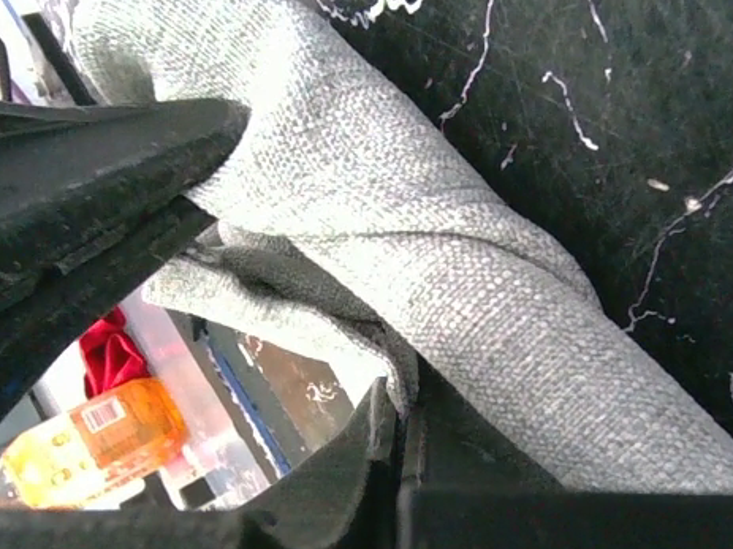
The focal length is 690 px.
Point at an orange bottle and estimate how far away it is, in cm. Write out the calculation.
Pixel: (114, 439)
Edge pixels: (62, 414), (101, 494)
Apparent span = sqrt((101 - 62)**2 + (494 - 414)**2) = 89 px
Real span ~ 8.3 cm
Distance from the camera = focal length * real span / apparent span = 690 * 8.3 / 89 = 64.3 cm
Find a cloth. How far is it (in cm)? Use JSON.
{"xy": [371, 260], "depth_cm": 10.1}
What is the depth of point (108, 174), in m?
0.091
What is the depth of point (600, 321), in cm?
9.7
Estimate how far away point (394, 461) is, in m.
0.098
